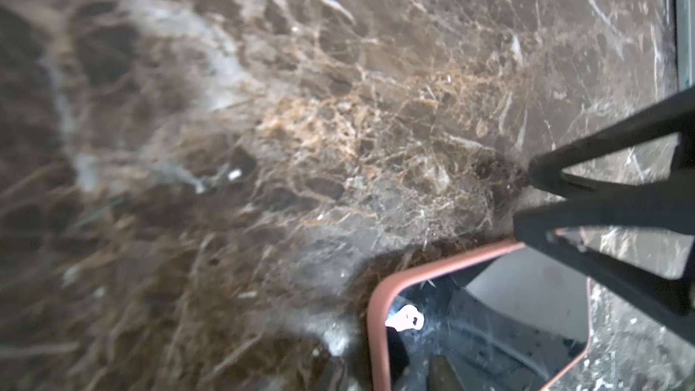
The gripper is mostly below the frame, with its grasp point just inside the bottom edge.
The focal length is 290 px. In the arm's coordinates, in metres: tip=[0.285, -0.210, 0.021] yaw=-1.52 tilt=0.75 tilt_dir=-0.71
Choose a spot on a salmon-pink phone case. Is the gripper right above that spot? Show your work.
Salmon-pink phone case: pixel (377, 354)
Going straight down, the gripper lands at: (377, 371)
Gap right in the picture ≈ 0.000 m
Gap up in the picture ≈ 0.005 m
Picture right, in the arm's axes = (cos(yaw), sin(yaw)) = (cos(-1.52), sin(-1.52)) = (0.051, -0.999)
Picture up, in the arm's axes = (-sin(yaw), cos(yaw)) = (0.999, 0.051)
Move = gap right · picture right + gap up · picture up = 0.000 · (0.051, -0.999) + 0.005 · (0.999, 0.051) = (0.005, 0.000) m
Target = tip + move = (0.285, -0.210) + (0.005, 0.000) = (0.290, -0.210) m
Length of the move = √(0.005² + 0.000²) = 0.005 m
Lined up (within 0.02 m)? 0.005 < 0.02, so yes
